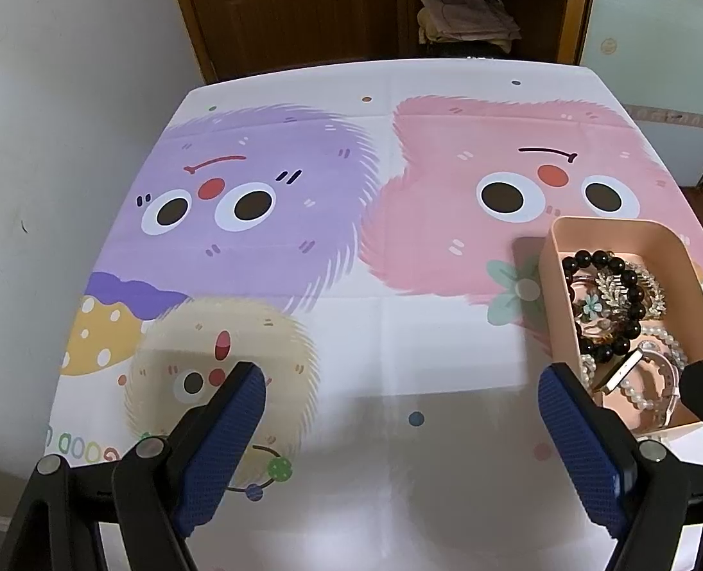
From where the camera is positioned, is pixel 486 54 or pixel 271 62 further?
pixel 271 62

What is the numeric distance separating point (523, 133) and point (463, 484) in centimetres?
37.7

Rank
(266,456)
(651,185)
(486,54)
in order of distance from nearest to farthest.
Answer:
1. (266,456)
2. (651,185)
3. (486,54)

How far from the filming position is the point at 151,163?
0.47 m

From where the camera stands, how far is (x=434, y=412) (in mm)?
258

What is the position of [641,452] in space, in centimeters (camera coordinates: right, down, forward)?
(6.1, 3.8, 6.4)

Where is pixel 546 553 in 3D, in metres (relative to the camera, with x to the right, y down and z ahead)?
(0.118, 0.177, 0.190)

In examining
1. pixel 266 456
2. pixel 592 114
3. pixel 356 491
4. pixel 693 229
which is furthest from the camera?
pixel 592 114

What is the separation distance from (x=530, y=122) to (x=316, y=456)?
428 millimetres

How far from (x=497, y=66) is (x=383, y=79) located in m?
0.18

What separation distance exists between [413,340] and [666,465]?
0.23 metres

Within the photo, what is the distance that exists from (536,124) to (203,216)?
39.8cm

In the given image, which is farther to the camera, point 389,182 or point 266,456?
point 389,182

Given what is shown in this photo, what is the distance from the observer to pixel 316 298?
1.053 feet

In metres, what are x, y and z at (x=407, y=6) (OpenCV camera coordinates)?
(0.186, -1.054, 1.221)

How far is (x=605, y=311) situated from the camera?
264 millimetres

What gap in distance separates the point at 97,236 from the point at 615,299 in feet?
3.73

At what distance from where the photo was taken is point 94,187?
90.0 centimetres

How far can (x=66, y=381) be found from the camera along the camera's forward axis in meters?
0.31

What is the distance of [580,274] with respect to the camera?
0.29 meters

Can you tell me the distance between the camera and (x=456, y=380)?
0.878 ft

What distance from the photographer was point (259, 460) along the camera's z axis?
0.26 meters

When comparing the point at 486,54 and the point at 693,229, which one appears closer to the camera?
the point at 693,229
